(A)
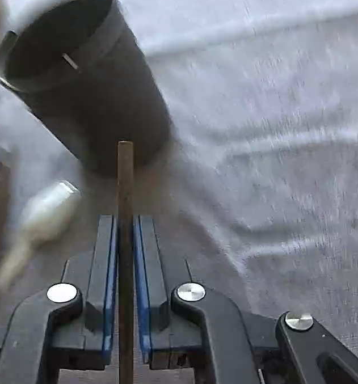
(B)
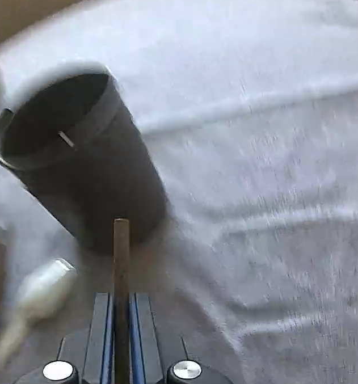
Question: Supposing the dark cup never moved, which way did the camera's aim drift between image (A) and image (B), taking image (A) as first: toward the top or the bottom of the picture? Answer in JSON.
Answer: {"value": "the top"}

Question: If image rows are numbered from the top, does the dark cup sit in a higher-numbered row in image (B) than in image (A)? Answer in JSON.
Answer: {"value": "yes"}

